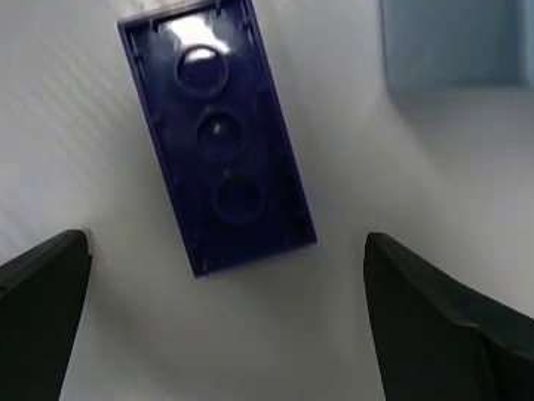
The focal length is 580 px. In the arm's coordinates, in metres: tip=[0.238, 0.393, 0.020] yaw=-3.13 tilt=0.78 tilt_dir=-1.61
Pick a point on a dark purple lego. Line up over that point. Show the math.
Dark purple lego: at (195, 52)
Spot straight below the gripper: (223, 245)
Gap right in the picture ≈ -0.006 m
Gap up in the picture ≈ 0.048 m
Picture right, in the arm's axes = (cos(yaw), sin(yaw)) = (cos(-3.13), sin(-3.13)) = (-1.000, -0.012)
Picture up, in the arm's axes = (-sin(yaw), cos(yaw)) = (0.012, -1.000)
Move = gap right × picture right + gap up × picture up = -0.006 × (-1.000, -0.012) + 0.048 × (0.012, -1.000) = (0.007, -0.048) m
Goal = tip + move = (0.238, 0.393) + (0.007, -0.048) = (0.245, 0.345) m
Distance to move = √(0.007² + (-0.048)²) = 0.049 m
Lined up already (within 0.02 m)? 0.049 ≥ 0.02, so no
